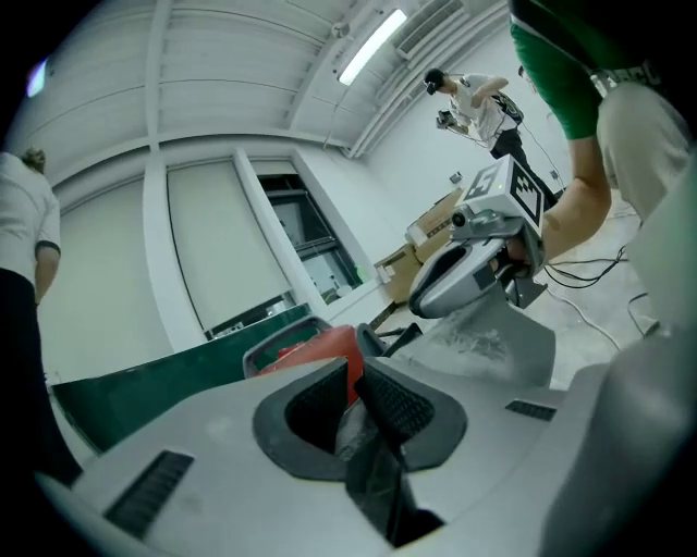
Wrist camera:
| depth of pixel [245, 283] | 119cm. |
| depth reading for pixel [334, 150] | 244cm. |
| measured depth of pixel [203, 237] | 109cm. |
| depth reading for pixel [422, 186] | 233cm. |
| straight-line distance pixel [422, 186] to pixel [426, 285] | 283cm. |
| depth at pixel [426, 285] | 17cm. |
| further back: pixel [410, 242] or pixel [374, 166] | Pixel [374, 166]. |
